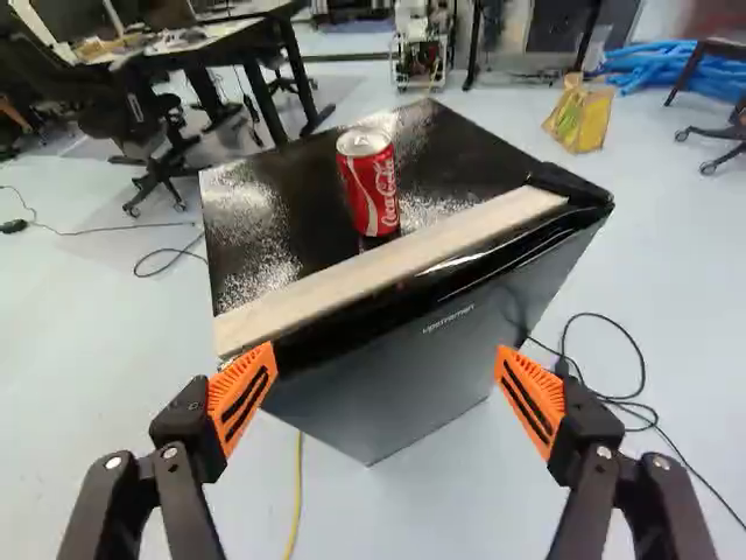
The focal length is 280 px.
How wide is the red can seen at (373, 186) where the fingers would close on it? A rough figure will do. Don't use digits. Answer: two inches
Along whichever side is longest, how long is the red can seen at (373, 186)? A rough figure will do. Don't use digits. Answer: five inches
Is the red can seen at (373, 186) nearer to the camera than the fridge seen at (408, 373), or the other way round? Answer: the red can
